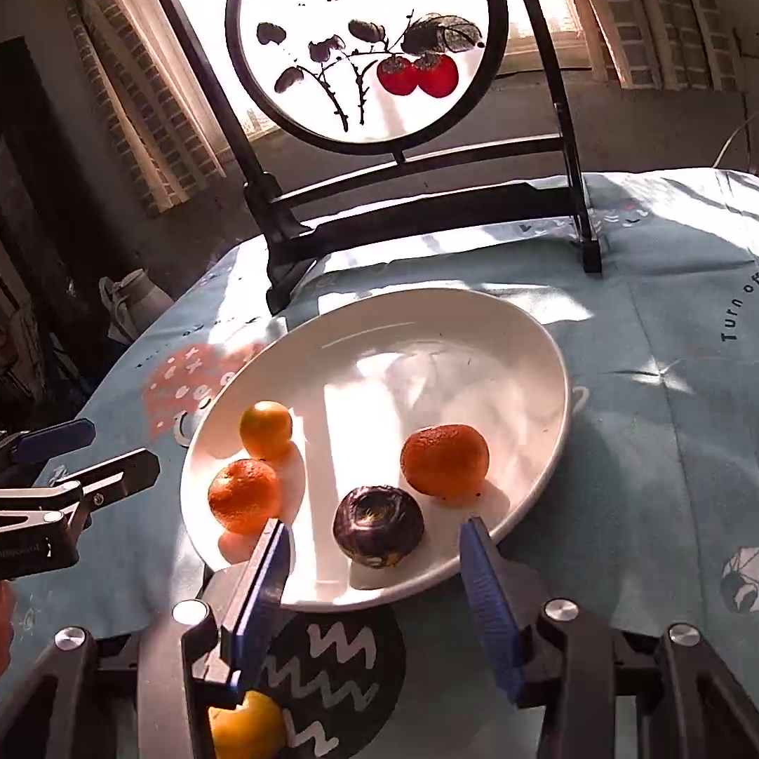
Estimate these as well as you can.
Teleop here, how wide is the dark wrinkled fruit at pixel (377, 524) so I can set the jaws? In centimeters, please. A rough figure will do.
5 cm.

